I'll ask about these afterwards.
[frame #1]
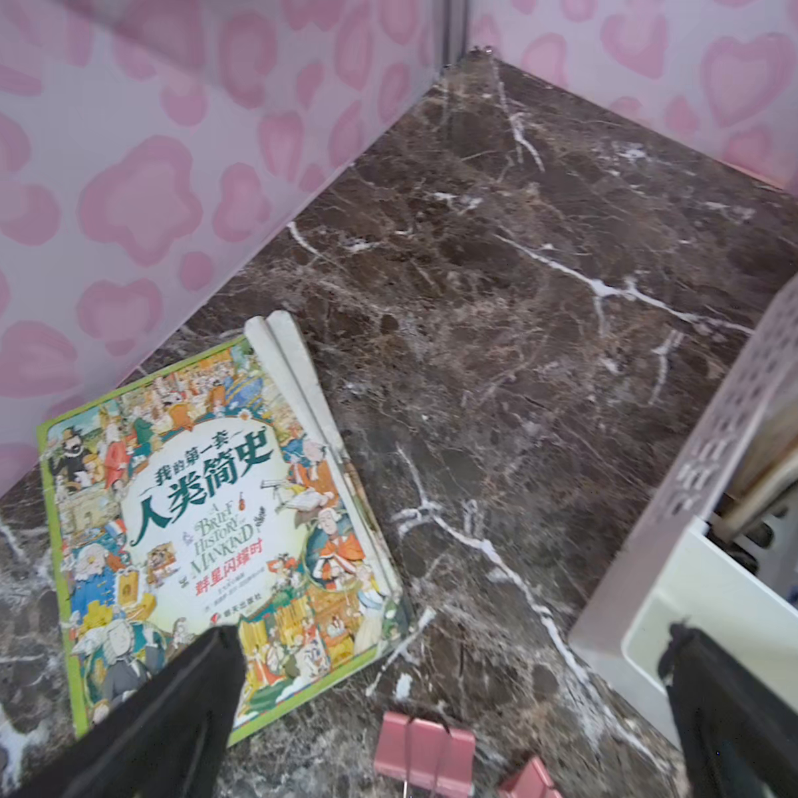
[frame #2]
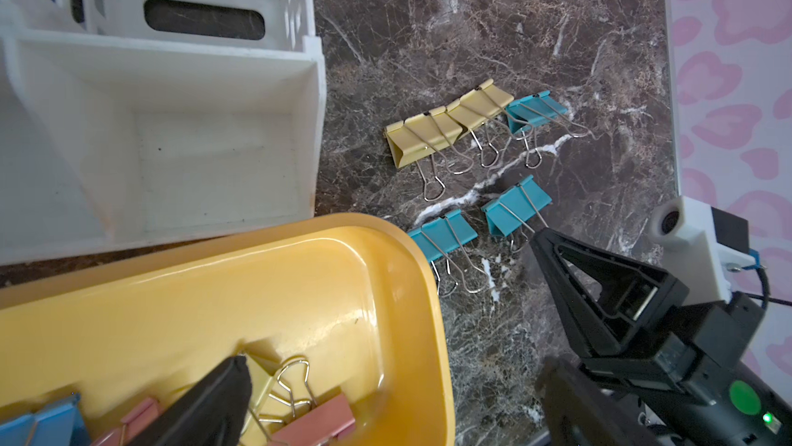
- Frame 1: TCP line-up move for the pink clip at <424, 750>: Left by 14 mm, then down by 173 mm.
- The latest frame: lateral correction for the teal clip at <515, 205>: Right.
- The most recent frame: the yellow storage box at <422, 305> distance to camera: 168 mm.
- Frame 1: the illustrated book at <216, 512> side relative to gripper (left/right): Left.
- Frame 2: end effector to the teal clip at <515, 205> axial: 164 mm.
